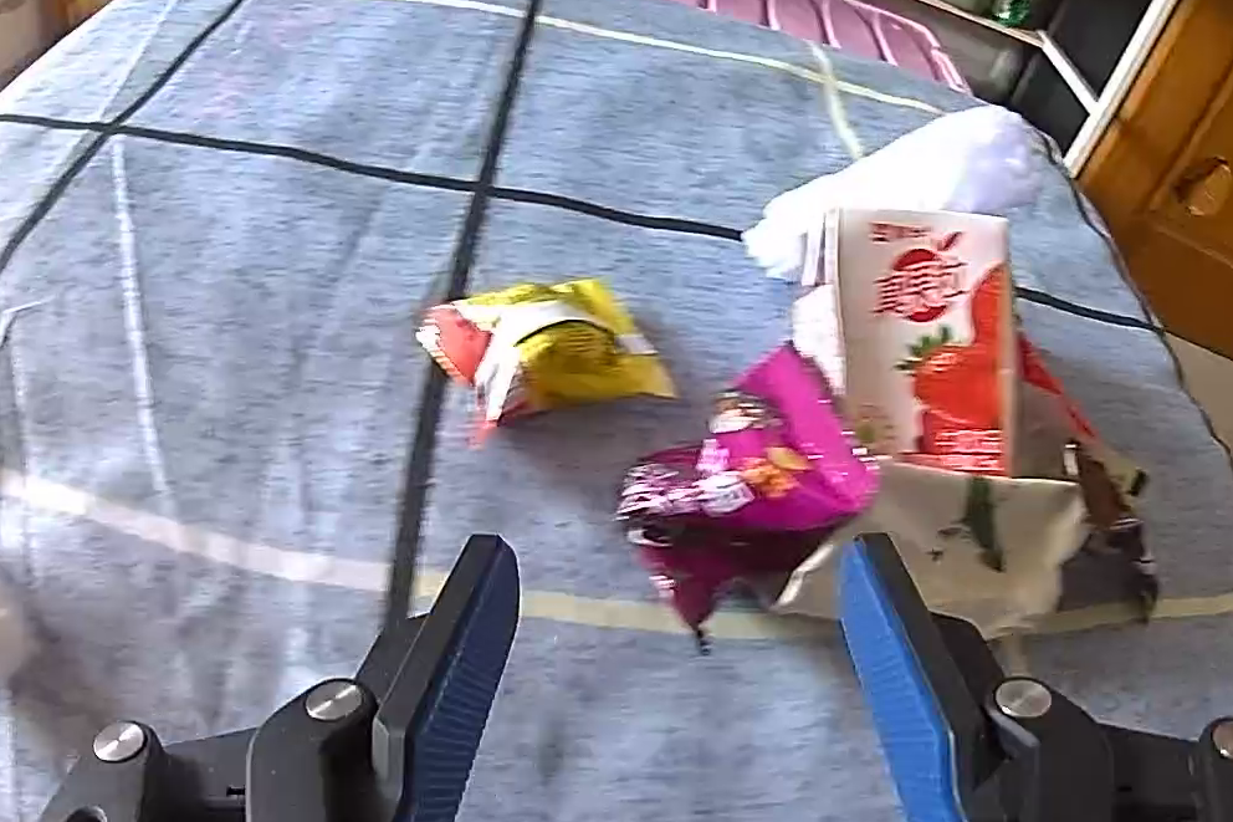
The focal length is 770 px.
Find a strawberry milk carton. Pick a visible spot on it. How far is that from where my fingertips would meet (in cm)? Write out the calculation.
Where the fingertips would meet: at (683, 550), depth: about 13.1 cm
Strawberry milk carton: at (911, 331), depth: about 18.6 cm
Forward = object depth - fingertip depth = 18.6 - 13.1 = 5.5 cm
Right of the fingertips: about 5.7 cm
Down from the fingertips: about -4.0 cm
Distance = sqrt(forward^2 + right^2 + down^2) = sqrt(5.5^2 + 5.7^2 + (-4.0)^2) = 8.9 cm
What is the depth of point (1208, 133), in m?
1.057
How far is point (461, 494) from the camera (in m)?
0.187
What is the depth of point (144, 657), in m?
0.131
